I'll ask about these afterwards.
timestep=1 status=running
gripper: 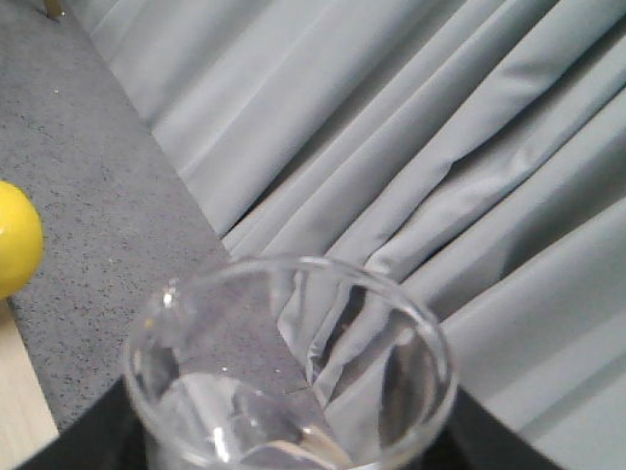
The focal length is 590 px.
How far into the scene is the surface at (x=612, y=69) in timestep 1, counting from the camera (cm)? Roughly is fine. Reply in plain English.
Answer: 50 centimeters or so.
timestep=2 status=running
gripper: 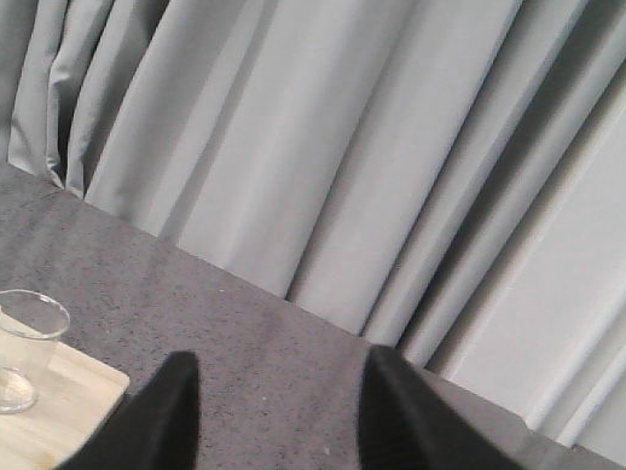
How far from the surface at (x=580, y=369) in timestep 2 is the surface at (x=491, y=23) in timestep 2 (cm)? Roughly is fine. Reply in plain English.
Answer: approx 44 centimeters
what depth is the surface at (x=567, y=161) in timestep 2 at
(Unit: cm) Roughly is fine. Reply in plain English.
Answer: Depth: 72 centimeters.
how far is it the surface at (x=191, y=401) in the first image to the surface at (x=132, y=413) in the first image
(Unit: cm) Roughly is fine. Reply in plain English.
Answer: Roughly 2 centimeters in a straight line.
